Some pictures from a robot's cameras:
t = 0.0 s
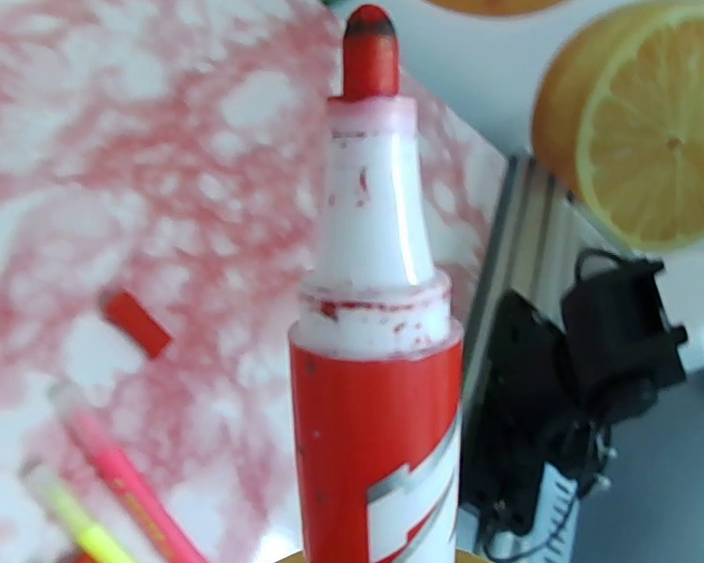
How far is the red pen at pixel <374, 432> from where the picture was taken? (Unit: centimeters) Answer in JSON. {"estimate_cm": 5.0}
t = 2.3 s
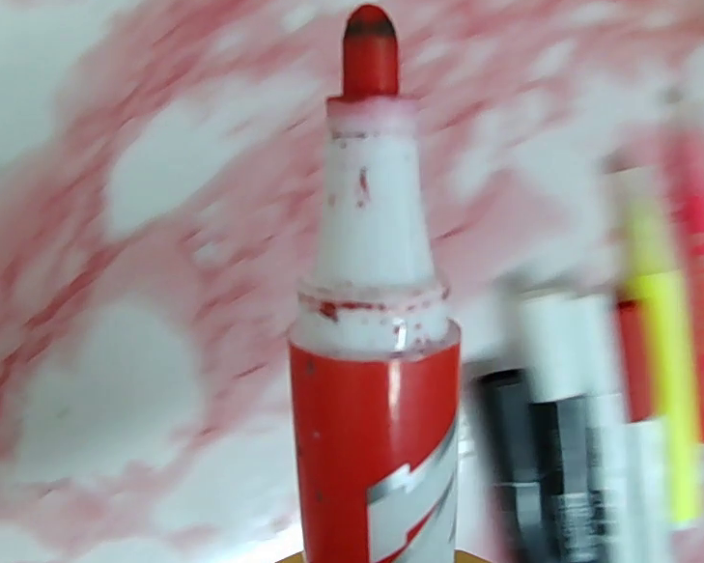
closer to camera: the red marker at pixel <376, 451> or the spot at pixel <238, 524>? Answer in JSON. {"estimate": "red marker at pixel <376, 451>"}
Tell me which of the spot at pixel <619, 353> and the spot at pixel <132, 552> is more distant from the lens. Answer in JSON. {"estimate": "spot at pixel <619, 353>"}
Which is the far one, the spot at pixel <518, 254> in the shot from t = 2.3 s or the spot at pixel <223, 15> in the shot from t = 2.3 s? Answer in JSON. {"estimate": "spot at pixel <518, 254> in the shot from t = 2.3 s"}
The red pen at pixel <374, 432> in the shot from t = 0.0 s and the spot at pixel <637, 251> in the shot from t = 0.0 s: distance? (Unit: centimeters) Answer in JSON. {"estimate_cm": 74.0}
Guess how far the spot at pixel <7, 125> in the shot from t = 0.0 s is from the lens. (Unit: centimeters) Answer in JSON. {"estimate_cm": 33.6}
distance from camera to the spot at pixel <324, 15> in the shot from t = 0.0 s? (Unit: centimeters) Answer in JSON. {"estimate_cm": 58.2}
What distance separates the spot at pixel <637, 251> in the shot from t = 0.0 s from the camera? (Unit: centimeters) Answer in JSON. {"estimate_cm": 71.0}
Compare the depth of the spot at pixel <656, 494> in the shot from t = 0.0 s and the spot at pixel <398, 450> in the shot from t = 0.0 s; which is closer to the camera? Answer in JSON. {"estimate": "spot at pixel <398, 450> in the shot from t = 0.0 s"}
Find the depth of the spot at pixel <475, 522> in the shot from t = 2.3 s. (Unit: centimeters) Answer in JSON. {"estimate_cm": 18.9}
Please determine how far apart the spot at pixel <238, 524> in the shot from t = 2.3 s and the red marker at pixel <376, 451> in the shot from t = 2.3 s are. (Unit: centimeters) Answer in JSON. {"estimate_cm": 13.2}
